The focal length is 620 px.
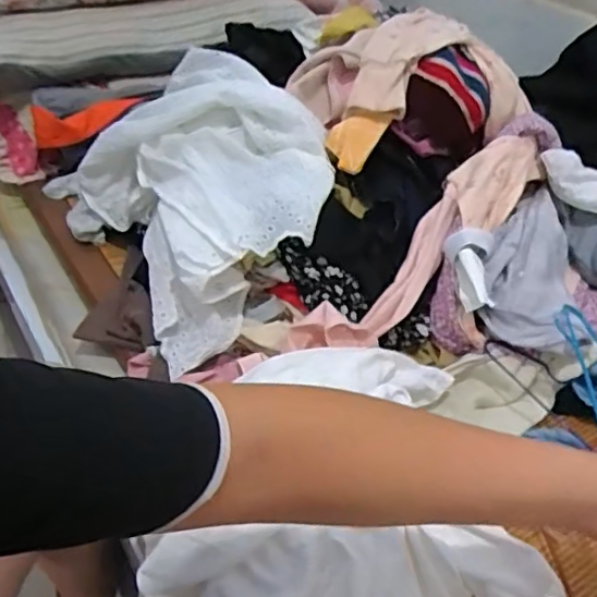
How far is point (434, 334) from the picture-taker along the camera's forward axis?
0.773 meters

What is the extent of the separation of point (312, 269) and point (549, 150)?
16.28 inches

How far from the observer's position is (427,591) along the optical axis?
52.4 centimetres

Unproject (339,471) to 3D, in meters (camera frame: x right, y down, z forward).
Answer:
(0.023, 0.097, 0.346)

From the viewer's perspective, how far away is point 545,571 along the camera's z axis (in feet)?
1.672

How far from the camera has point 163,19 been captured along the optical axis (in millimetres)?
1205

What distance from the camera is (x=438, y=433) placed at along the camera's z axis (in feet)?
1.226

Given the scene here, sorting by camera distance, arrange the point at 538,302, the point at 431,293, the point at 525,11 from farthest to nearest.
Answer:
the point at 525,11 → the point at 431,293 → the point at 538,302

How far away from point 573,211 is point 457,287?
26.9 centimetres

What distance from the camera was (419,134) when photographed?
82.4cm

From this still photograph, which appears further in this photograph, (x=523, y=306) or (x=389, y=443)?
(x=523, y=306)

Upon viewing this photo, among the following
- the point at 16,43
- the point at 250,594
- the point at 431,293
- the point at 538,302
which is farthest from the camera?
the point at 16,43

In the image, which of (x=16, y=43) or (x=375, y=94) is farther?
(x=16, y=43)

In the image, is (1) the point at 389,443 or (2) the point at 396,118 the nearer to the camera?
(1) the point at 389,443

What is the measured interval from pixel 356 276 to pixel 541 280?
0.222 meters

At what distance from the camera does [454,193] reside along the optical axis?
0.797m

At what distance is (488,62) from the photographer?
0.848 meters

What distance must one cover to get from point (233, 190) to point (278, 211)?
6.3 centimetres

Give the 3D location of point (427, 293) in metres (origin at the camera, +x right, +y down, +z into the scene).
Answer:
(0.166, -0.006, 0.799)

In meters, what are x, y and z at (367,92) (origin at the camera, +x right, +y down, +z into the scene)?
(0.089, -0.264, 0.804)

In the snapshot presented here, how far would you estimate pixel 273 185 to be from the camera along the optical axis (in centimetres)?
74.0

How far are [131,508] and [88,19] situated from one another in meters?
1.073

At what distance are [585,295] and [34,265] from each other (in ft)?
2.666
